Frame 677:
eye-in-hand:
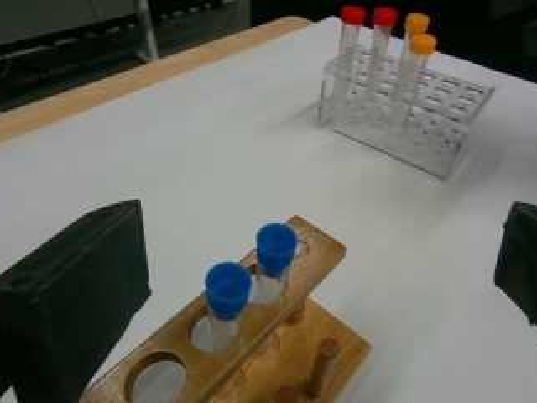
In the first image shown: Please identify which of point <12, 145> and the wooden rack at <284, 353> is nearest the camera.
the wooden rack at <284, 353>
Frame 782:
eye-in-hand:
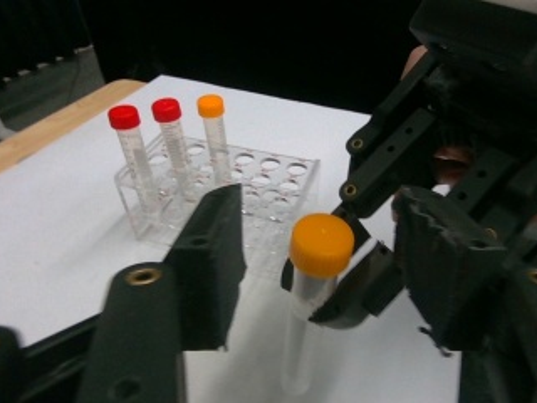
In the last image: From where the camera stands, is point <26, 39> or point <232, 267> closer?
point <232, 267>
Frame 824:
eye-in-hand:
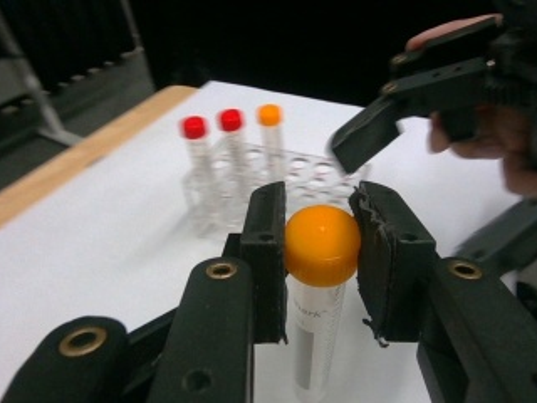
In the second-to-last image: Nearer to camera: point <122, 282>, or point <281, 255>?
point <122, 282>
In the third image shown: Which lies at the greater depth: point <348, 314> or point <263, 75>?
point <263, 75>
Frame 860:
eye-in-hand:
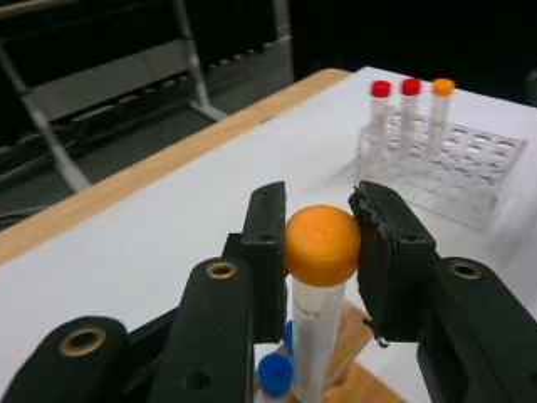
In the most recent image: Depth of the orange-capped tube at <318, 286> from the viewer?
8.9 centimetres
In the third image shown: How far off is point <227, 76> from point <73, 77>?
131.6 centimetres
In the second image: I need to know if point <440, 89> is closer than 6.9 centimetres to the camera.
no
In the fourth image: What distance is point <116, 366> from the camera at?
5.7 centimetres
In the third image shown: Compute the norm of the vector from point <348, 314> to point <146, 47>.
144.6 centimetres
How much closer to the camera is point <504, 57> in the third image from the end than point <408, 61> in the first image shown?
21.0 centimetres
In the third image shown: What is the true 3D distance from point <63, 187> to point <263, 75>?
91.1 centimetres
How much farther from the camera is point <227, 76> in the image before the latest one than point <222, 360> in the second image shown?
114.2 centimetres
